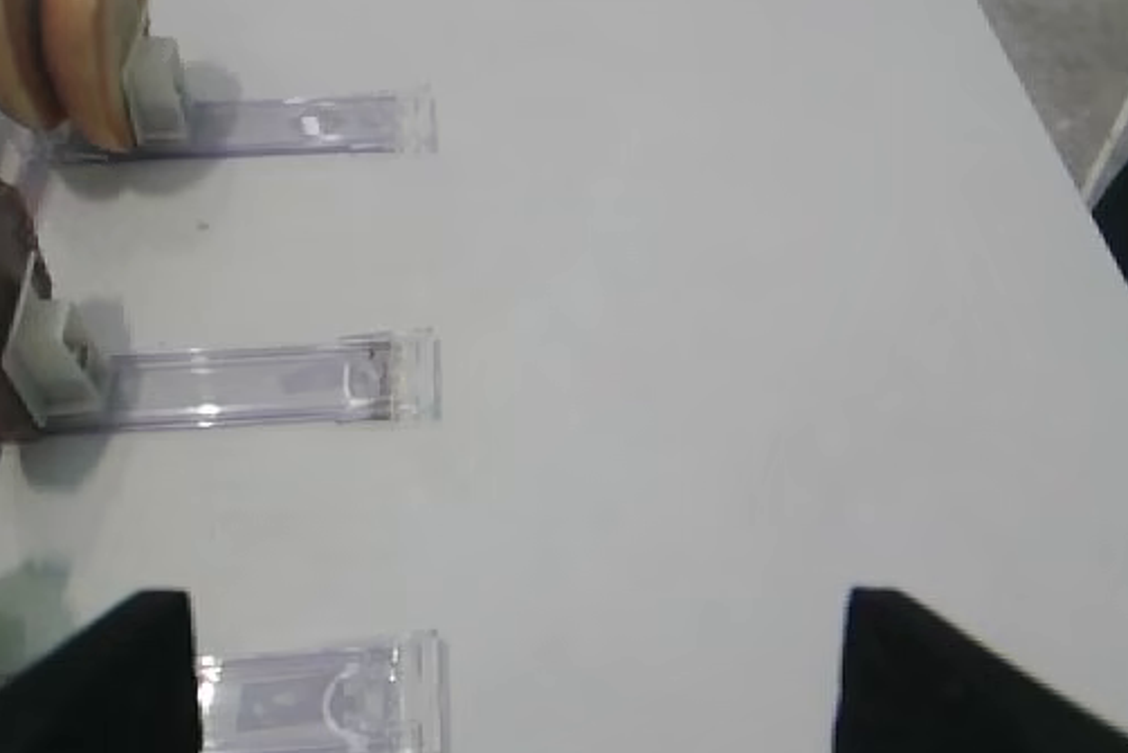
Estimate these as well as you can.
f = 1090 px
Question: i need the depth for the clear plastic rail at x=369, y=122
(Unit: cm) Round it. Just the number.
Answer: 49

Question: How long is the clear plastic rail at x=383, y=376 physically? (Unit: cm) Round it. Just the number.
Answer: 12

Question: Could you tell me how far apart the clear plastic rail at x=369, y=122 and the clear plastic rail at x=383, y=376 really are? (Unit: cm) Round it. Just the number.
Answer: 15

